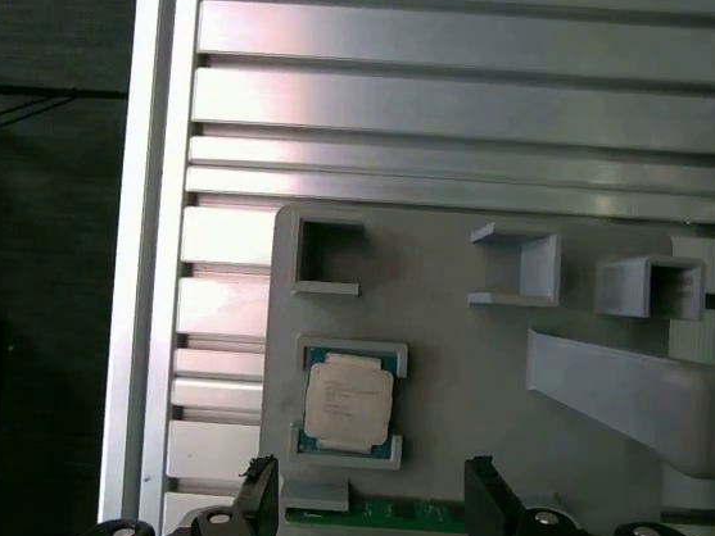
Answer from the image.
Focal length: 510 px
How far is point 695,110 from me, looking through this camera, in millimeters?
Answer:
292 millimeters.
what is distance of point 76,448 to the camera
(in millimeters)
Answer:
1080 millimeters.
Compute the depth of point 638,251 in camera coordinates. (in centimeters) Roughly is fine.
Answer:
28 centimeters.
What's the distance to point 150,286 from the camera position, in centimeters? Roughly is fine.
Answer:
28 centimeters.
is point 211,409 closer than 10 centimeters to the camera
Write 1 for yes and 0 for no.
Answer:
0
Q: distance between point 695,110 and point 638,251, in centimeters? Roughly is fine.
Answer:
9 centimeters.
